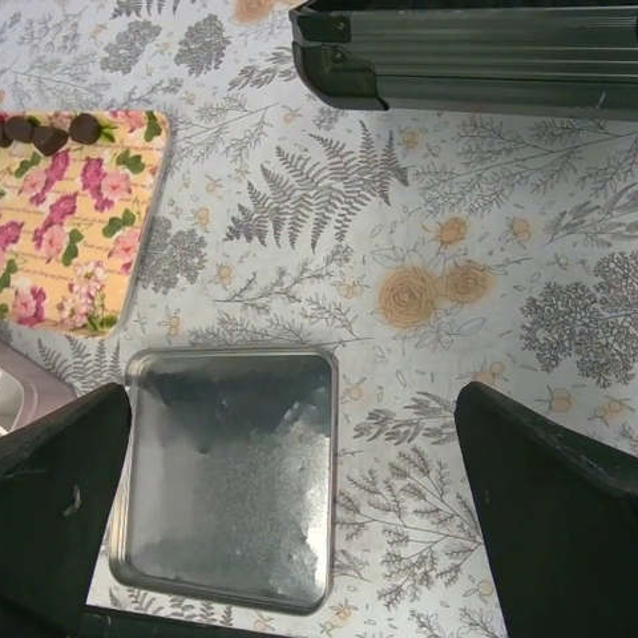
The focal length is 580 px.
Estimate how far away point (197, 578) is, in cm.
43.1
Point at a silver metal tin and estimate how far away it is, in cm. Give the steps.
Position in the image: (221, 532)
Edge pixels: (217, 600), (232, 349)
Size in pixels = √((232 - 217)² + (600 - 349)²) = 251 px
True size ≈ 18.7 cm
Distance = focal length × true size / size in pixels = 580 × 18.7 / 251 = 43.2 cm
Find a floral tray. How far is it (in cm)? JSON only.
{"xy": [29, 251], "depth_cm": 56.2}
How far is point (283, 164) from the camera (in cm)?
47.1
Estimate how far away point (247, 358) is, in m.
0.45
